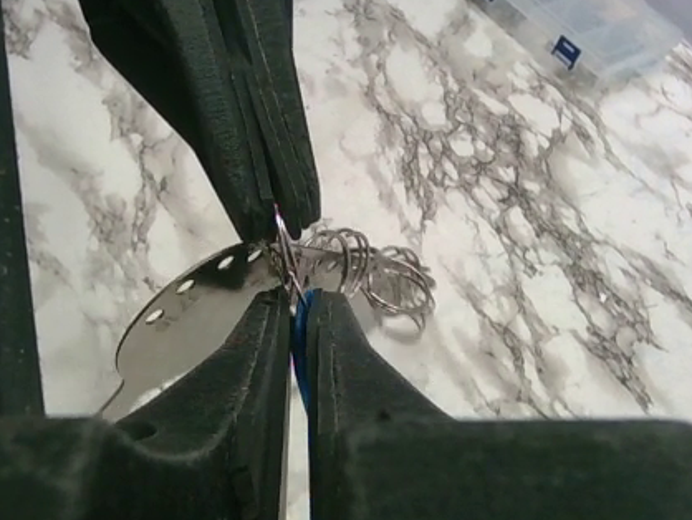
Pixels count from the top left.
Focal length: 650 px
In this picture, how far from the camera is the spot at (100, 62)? 55.4 centimetres
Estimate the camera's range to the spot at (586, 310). 49.1 centimetres
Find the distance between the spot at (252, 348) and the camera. 10.6 centimetres
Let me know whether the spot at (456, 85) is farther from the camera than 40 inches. No
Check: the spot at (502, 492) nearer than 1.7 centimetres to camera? No
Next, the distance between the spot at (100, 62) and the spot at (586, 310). 45.3 centimetres
